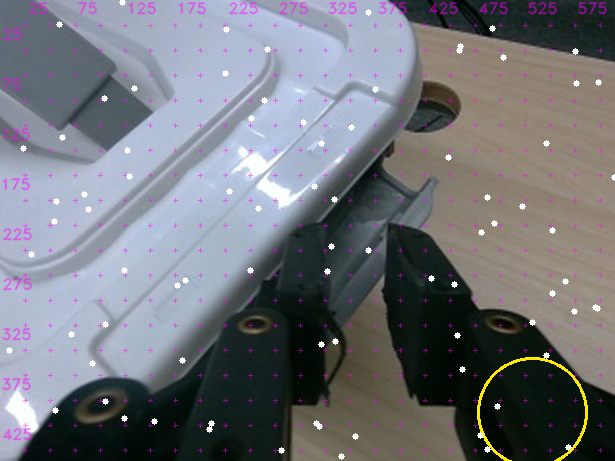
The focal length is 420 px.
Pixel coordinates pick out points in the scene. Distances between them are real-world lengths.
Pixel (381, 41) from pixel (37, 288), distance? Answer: 5.6 inches
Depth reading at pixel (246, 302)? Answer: 3.8 inches
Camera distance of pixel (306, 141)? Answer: 4.7 inches
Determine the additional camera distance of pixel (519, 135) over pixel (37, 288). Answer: 4.8 inches
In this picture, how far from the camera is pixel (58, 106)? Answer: 6.7 inches
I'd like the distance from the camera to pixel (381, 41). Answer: 5.7 inches
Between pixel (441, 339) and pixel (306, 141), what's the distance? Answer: 2.7 inches
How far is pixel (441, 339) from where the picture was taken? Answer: 2.9 inches
